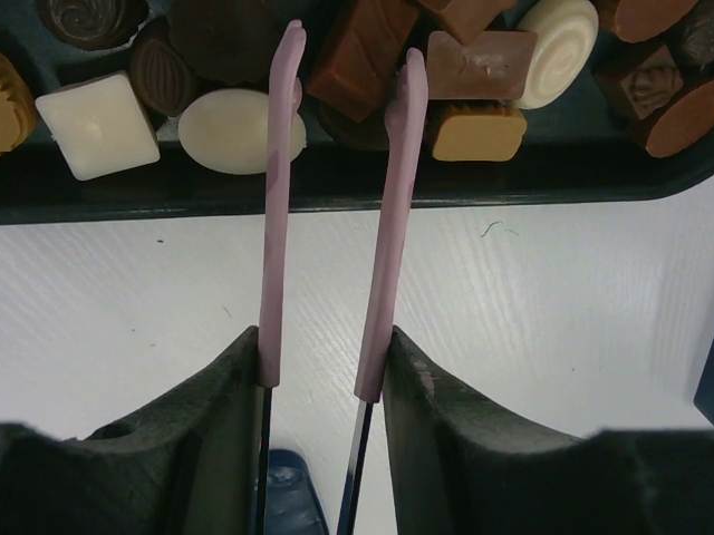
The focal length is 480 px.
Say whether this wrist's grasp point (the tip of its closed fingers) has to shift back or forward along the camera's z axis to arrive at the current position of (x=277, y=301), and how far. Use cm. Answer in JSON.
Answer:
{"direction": "back", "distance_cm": 2.4}

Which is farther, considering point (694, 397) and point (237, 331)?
point (694, 397)

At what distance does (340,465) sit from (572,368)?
0.518 ft

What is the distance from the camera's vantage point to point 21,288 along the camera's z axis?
0.18 meters

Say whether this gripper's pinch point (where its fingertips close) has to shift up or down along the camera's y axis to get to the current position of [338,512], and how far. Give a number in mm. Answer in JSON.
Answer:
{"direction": "down", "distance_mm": 161}

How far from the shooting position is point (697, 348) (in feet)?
1.05

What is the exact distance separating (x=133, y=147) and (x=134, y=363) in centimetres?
11.8

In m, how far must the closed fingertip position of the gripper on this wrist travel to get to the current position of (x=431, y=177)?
0.07

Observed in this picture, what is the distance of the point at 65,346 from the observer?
204 mm

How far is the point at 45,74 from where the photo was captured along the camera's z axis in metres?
0.14

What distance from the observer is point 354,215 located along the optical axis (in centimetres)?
19.8

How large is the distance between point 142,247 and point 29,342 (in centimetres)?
7.1

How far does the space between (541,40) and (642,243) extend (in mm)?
136

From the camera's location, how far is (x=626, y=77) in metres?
0.17

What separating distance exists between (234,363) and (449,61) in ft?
0.37

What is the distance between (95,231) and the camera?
0.577 ft

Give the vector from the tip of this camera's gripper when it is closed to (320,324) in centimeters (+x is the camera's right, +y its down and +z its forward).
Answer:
(-0.7, 0.9, 8.3)

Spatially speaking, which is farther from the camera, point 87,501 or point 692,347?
point 692,347

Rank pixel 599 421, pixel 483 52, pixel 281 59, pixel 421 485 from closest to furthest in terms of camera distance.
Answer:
pixel 421 485 → pixel 281 59 → pixel 483 52 → pixel 599 421

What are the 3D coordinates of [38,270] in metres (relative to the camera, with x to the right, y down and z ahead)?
(-0.124, 0.001, 0.180)

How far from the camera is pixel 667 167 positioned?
19.7 cm

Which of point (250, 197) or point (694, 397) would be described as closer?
point (250, 197)

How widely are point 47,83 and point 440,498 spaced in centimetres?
15.7

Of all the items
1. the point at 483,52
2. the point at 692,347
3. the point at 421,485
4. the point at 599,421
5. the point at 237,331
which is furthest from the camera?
the point at 599,421

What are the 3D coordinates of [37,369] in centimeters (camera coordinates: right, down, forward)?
(-14.5, 4.6, 20.9)

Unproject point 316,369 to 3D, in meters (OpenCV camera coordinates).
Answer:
(-0.022, 0.053, 0.251)

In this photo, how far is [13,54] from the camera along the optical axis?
135 mm
